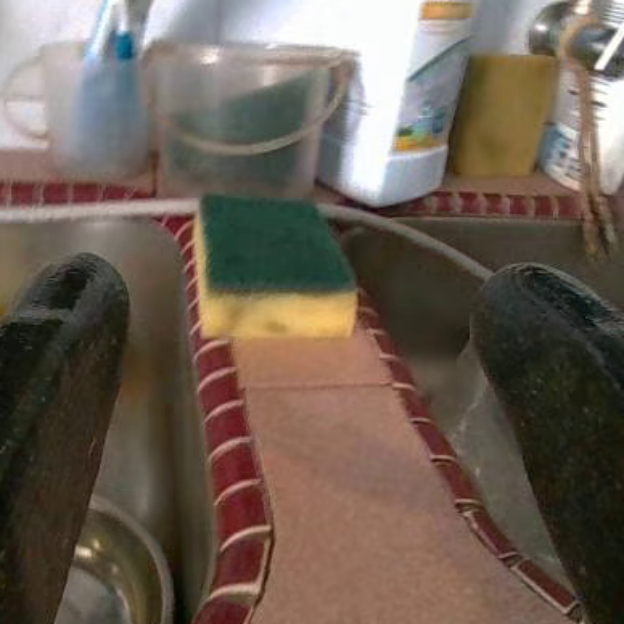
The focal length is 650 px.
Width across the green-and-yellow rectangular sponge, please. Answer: 0.069 metres.
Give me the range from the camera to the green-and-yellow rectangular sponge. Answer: 0.287 metres.
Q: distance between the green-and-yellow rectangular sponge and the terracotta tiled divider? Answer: 0.114 metres.
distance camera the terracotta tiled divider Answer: 0.202 metres.
